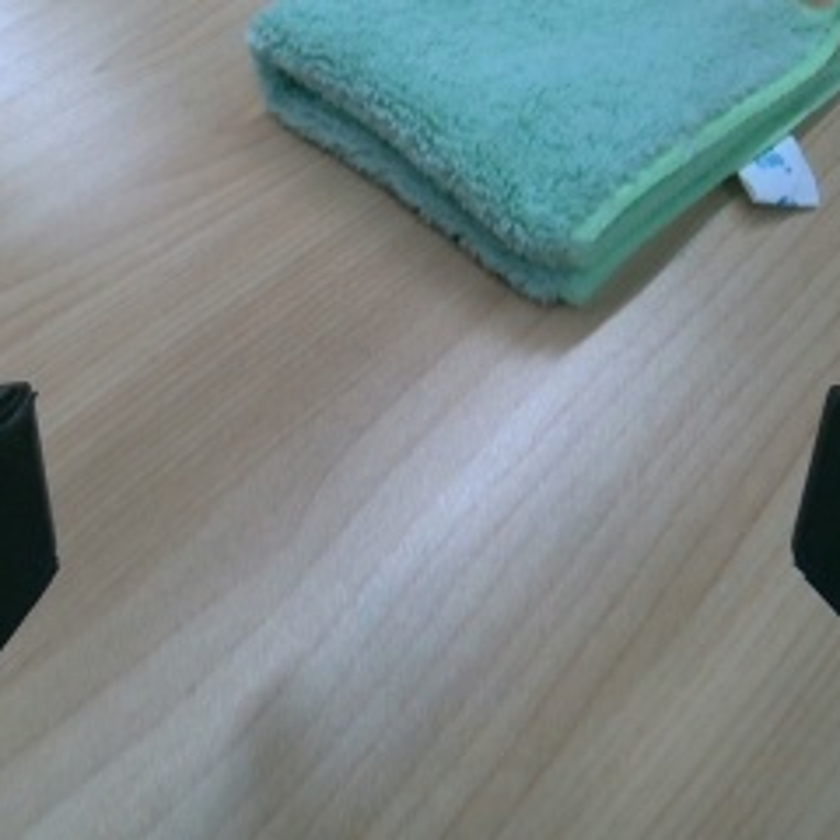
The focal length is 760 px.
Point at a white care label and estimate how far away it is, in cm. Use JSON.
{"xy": [778, 180], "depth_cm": 19.3}
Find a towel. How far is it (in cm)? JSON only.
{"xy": [551, 117], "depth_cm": 18.4}
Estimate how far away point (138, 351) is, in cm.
18.9
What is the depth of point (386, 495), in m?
0.165
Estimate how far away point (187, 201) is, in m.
0.214
